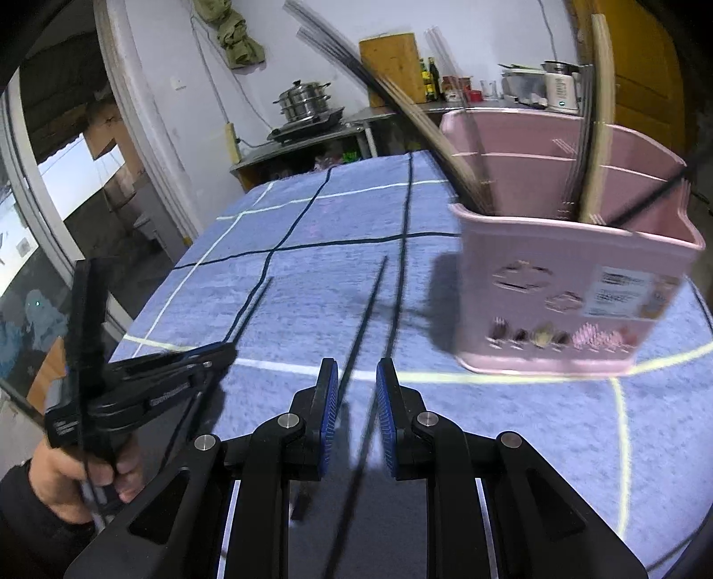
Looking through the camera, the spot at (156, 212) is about 59.8 inches away.
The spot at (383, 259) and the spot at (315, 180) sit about 12.6 inches from each other.
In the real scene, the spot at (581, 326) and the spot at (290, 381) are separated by 7.8 inches, point to point.
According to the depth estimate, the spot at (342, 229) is 12.8 inches from the camera.
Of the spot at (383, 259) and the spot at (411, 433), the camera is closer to the spot at (411, 433).
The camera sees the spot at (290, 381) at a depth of 7.7 inches.
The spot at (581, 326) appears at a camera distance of 4.3 inches.
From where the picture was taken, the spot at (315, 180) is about 19.7 inches away.
